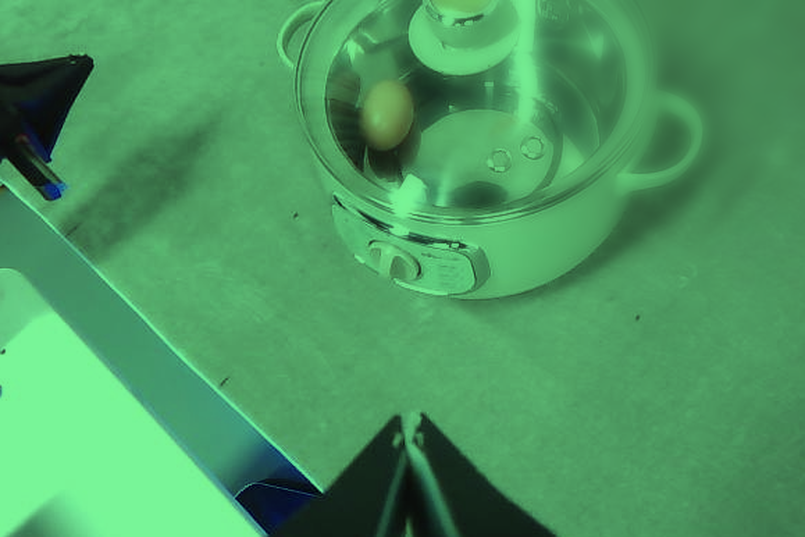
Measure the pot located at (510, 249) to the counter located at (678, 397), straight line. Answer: 17.0 centimeters
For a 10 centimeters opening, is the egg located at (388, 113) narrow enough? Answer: yes
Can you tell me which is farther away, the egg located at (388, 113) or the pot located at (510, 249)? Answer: the egg
